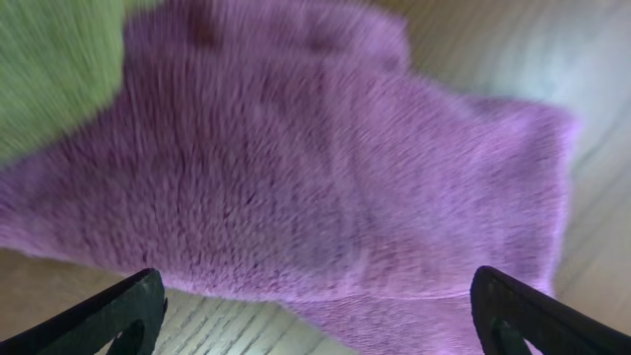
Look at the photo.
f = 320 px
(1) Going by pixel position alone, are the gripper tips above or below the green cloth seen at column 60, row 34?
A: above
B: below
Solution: B
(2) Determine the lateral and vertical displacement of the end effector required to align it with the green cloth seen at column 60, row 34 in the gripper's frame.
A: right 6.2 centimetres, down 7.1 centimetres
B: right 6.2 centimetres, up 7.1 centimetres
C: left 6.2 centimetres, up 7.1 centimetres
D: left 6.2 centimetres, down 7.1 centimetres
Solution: C
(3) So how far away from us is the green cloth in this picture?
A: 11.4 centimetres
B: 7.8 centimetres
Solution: B
